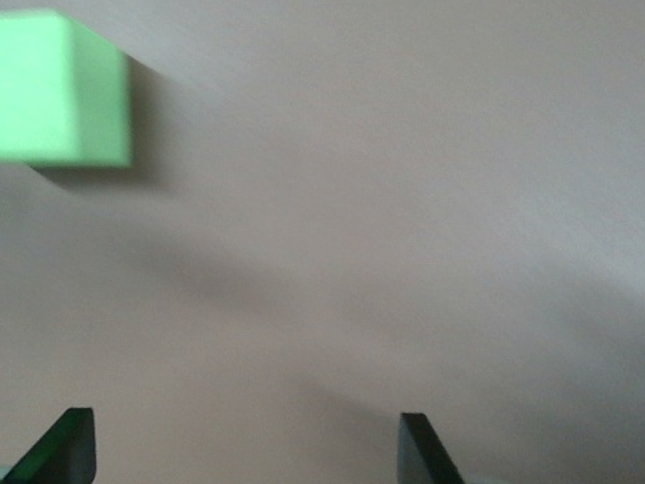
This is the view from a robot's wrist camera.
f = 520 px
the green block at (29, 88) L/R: left
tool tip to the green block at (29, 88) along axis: 0.063 m
